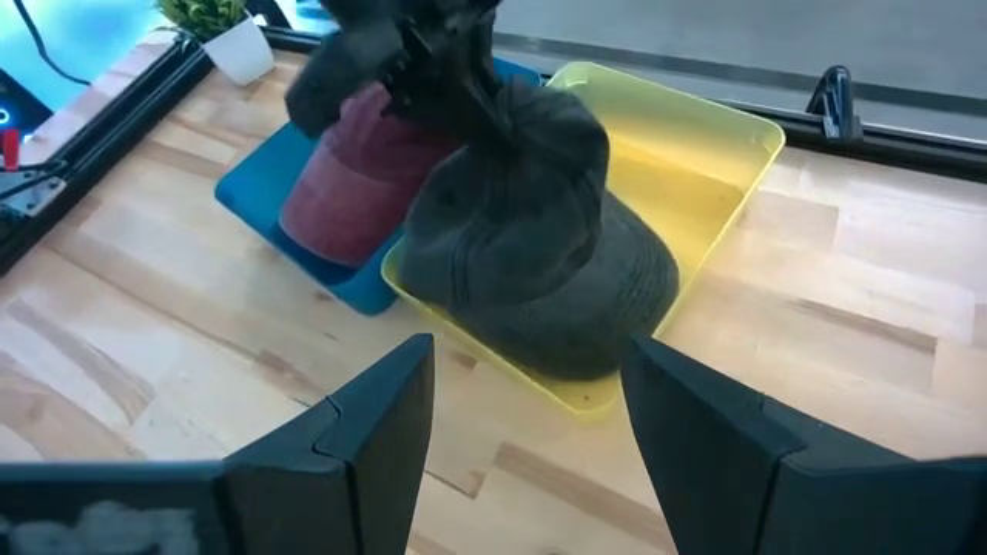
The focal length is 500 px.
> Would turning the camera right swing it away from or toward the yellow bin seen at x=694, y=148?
toward
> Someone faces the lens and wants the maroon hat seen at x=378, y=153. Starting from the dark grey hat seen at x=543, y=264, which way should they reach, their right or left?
right
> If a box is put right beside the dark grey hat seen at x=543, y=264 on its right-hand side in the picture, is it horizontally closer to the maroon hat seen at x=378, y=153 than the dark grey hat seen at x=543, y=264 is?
no
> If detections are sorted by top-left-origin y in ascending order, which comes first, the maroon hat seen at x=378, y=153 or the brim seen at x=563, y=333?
the maroon hat
